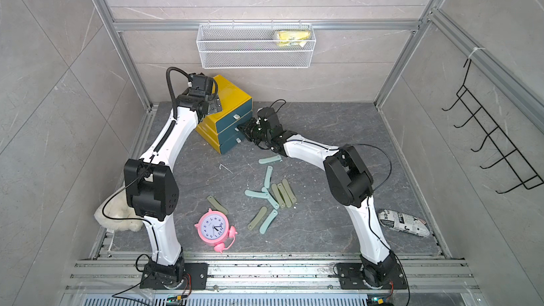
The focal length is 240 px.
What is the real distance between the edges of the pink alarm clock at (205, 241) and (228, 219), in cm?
9.9
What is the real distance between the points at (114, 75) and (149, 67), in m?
0.16
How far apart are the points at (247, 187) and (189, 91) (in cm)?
45.0
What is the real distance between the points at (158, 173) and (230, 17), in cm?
68.3
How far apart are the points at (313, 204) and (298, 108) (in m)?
0.49
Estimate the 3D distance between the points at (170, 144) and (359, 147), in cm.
84.8
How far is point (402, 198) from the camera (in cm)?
91.6
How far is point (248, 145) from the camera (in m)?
1.07
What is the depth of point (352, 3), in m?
0.89
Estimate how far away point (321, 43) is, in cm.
101.1
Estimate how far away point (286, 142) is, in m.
0.74
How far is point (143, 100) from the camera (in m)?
1.22
